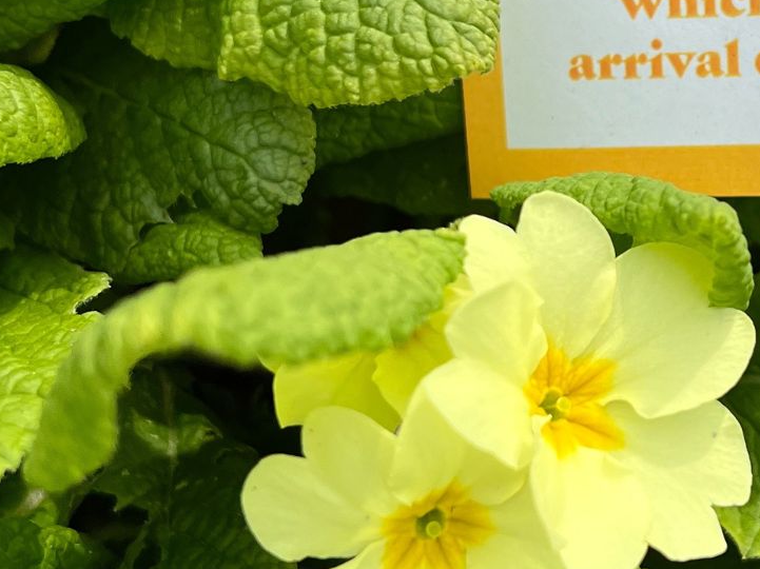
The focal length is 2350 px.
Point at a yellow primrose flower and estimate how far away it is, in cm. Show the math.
Position in the image: (601, 386)
Endpoints: (498, 221), (692, 554)
Size in the image = sqrt((692 - 498)^2 + (554 - 221)^2) = 385 px
Actual size: about 3.4 cm
Depth = focal length * actual size / size in the image = 2350 * 3.4 / 385 = 20.8 cm
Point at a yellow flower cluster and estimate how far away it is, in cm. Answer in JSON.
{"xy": [498, 468], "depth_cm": 20.3}
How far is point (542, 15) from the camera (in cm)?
24.2
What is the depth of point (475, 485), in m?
0.20
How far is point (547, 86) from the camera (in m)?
0.24
